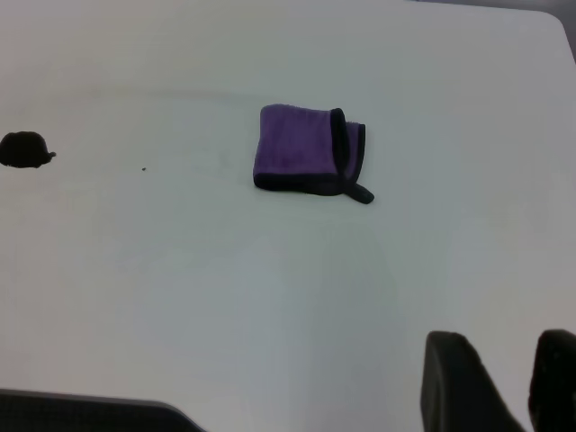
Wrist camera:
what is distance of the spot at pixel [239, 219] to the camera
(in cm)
56.1
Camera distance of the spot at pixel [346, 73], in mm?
683
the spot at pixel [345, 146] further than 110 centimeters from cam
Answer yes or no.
No.
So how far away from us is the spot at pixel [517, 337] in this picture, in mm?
499
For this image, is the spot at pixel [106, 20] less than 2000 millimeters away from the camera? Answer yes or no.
Yes.
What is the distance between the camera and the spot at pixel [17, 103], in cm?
64.0
